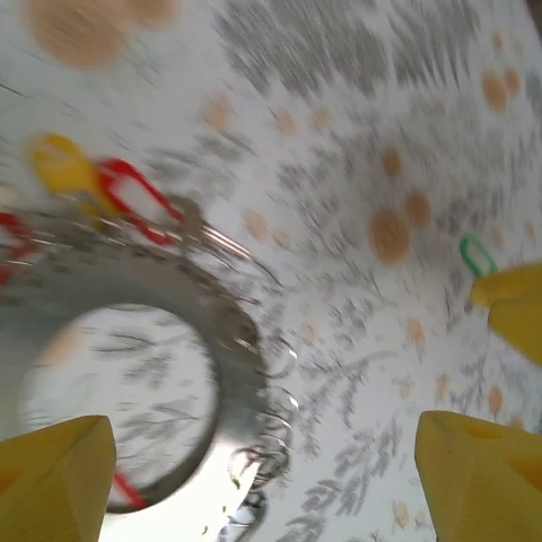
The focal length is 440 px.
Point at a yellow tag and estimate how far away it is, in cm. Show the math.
Position in the image: (66, 172)
Edge pixels: (53, 192), (89, 162)
Apparent span = √((89 − 53)² + (192 − 162)²) = 47 px
Actual span ≈ 2.1 cm
Distance from the camera = focal length × actual span / apparent span = 440 × 2.1 / 47 = 19.7 cm
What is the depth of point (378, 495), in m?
0.265
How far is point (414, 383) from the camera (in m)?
0.295
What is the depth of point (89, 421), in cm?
8.5
